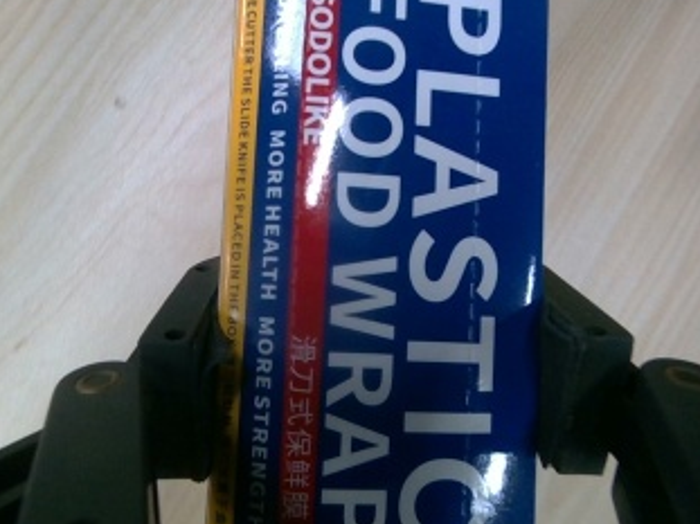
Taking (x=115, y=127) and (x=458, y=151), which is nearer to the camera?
(x=458, y=151)

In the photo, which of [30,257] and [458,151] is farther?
[30,257]

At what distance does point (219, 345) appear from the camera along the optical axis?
0.08 meters

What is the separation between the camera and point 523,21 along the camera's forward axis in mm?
85

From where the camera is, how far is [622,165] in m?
0.19

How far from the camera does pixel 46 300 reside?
140 millimetres

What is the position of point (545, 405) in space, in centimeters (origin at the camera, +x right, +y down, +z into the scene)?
(3.1, 2.3, 8.0)

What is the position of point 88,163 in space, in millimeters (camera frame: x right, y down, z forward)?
(-80, -30, 142)

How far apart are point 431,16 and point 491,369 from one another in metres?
0.06

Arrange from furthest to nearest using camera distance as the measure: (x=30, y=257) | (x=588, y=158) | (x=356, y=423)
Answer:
(x=588, y=158), (x=30, y=257), (x=356, y=423)

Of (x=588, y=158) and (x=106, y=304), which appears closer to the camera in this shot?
(x=106, y=304)

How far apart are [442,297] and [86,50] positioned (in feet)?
0.44

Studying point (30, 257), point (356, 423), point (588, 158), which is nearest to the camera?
point (356, 423)

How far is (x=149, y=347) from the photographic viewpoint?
0.07 meters

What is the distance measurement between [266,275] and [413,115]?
3.5 cm

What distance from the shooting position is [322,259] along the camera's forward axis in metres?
0.08

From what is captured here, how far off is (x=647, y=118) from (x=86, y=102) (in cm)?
20.2

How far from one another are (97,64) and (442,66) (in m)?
0.11

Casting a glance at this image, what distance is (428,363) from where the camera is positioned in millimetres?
78

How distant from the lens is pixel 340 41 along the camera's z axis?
0.08 meters

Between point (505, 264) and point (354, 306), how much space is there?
26 mm

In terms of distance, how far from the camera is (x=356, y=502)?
7.5 cm

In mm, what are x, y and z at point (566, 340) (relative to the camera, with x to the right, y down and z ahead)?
(33, 12, 76)
